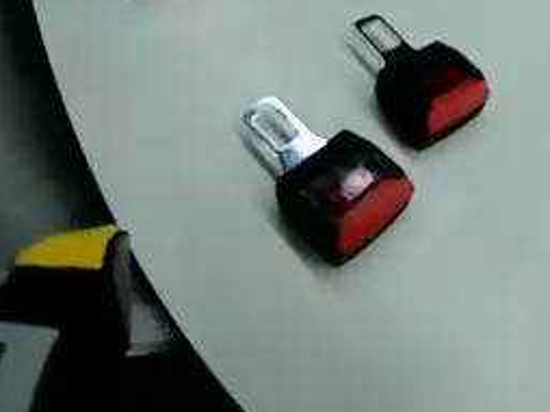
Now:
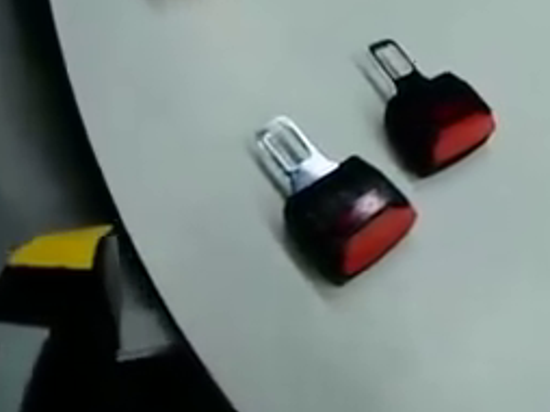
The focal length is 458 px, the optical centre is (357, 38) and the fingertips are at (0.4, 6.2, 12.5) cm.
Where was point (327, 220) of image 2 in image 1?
[321, 198]
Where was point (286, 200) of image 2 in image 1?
[277, 180]
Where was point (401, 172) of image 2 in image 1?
[395, 144]
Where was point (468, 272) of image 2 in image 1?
[469, 243]
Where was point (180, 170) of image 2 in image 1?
[170, 157]
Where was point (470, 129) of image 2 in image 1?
[464, 97]
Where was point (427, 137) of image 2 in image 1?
[420, 108]
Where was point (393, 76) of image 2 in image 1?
[380, 50]
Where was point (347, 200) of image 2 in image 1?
[340, 176]
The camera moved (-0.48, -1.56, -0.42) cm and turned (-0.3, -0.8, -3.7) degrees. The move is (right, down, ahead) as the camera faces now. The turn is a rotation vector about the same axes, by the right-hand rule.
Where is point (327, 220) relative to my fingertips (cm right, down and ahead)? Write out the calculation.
Same point in image 1: (321, 198)
Lens distortion: too large to triangulate
Depth by eye ≈ 19.3 cm
Right of the camera ≈ -1.3 cm
Down from the camera ≈ 8.1 cm
From the fingertips = (right, down, depth) - fingertips = (-1.3, 8.1, 19.3) - (0.4, 6.2, 12.5) = (-1.7, 1.9, 6.8) cm
If I closed now, would that point be between the fingertips? no
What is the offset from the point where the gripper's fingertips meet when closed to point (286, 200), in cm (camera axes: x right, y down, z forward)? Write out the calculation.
Same point in image 1: (277, 180)
Lens distortion: too large to triangulate
Depth by eye ≈ 20.5 cm
Right of the camera ≈ -3.3 cm
Down from the camera ≈ 7.7 cm
From the fingertips = (right, down, depth) - fingertips = (-3.3, 7.7, 20.5) - (0.4, 6.2, 12.5) = (-3.7, 1.5, 8.0) cm
If I closed now, would that point be between the fingertips? no
